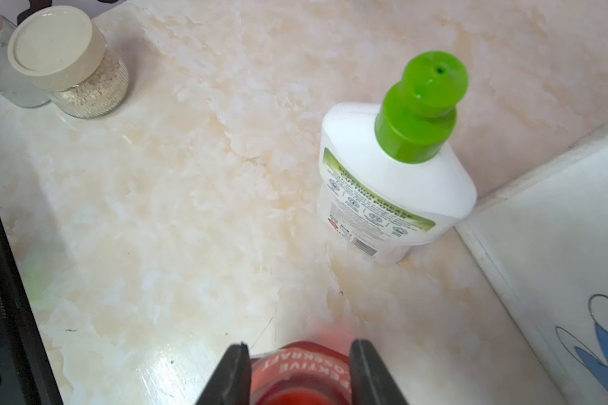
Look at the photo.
**Question:** What's the actual width across the green cap?
**Answer:** approx. 3.0 cm

